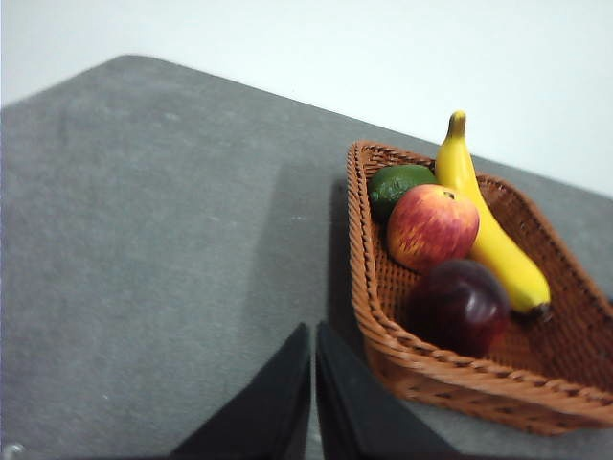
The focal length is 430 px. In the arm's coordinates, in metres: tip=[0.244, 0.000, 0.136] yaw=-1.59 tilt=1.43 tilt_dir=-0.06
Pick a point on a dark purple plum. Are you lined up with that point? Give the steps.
Dark purple plum: pixel (462, 305)
Spot straight below the gripper: below the picture
Gap right in the picture ≈ 0.109 m
Gap up in the picture ≈ 0.116 m
Picture right, in the arm's axes = (cos(yaw), sin(yaw)) = (cos(-1.59), sin(-1.59)) = (-0.019, -1.000)
Picture up, in the arm's axes = (-sin(yaw), cos(yaw)) = (1.000, -0.019)
Move = gap right * picture right + gap up * picture up = 0.109 * (-0.019, -1.000) + 0.116 * (1.000, -0.019) = (0.114, -0.111) m
Target = tip + move = (0.244, 0.000) + (0.114, -0.111) = (0.358, -0.111) m
Distance to move = sqrt(0.114^2 + (-0.111)^2) = 0.159 m
Lined up (within 0.02 m)? 0.159 >= 0.02, so no
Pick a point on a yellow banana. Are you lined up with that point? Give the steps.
Yellow banana: pixel (488, 235)
Spot straight below the gripper: below the picture
Gap right in the picture ≈ 0.173 m
Gap up in the picture ≈ 0.233 m
Picture right, in the arm's axes = (cos(yaw), sin(yaw)) = (cos(-1.59), sin(-1.59)) = (-0.019, -1.000)
Picture up, in the arm's axes = (-sin(yaw), cos(yaw)) = (1.000, -0.019)
Move = gap right * picture right + gap up * picture up = 0.173 * (-0.019, -1.000) + 0.233 * (1.000, -0.019) = (0.230, -0.177) m
Target = tip + move = (0.244, 0.000) + (0.230, -0.177) = (0.474, -0.177) m
Distance to move = sqrt(0.230^2 + (-0.177)^2) = 0.290 m
Lined up (within 0.02 m)? 0.290 >= 0.02, so no
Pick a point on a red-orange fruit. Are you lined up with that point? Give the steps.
Red-orange fruit: pixel (431, 227)
Spot straight below the gripper: below the picture
Gap right in the picture ≈ 0.106 m
Gap up in the picture ≈ 0.197 m
Picture right, in the arm's axes = (cos(yaw), sin(yaw)) = (cos(-1.59), sin(-1.59)) = (-0.019, -1.000)
Picture up, in the arm's axes = (-sin(yaw), cos(yaw)) = (1.000, -0.019)
Move = gap right * picture right + gap up * picture up = 0.106 * (-0.019, -1.000) + 0.197 * (1.000, -0.019) = (0.195, -0.110) m
Target = tip + move = (0.244, 0.000) + (0.195, -0.110) = (0.439, -0.110) m
Distance to move = sqrt(0.195^2 + (-0.110)^2) = 0.224 m
Lined up (within 0.02 m)? 0.224 >= 0.02, so no
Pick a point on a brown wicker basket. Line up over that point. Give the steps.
Brown wicker basket: pixel (450, 372)
Spot straight below the gripper: below the picture
Gap right in the picture ≈ 0.087 m
Gap up in the picture ≈ 0.061 m
Picture right, in the arm's axes = (cos(yaw), sin(yaw)) = (cos(-1.59), sin(-1.59)) = (-0.019, -1.000)
Picture up, in the arm's axes = (-sin(yaw), cos(yaw)) = (1.000, -0.019)
Move = gap right * picture right + gap up * picture up = 0.087 * (-0.019, -1.000) + 0.061 * (1.000, -0.019) = (0.059, -0.088) m
Target = tip + move = (0.244, 0.000) + (0.059, -0.088) = (0.303, -0.088) m
Distance to move = sqrt(0.059^2 + (-0.088)^2) = 0.106 m
Lined up already (within 0.02 m)? 0.106 >= 0.02, so no
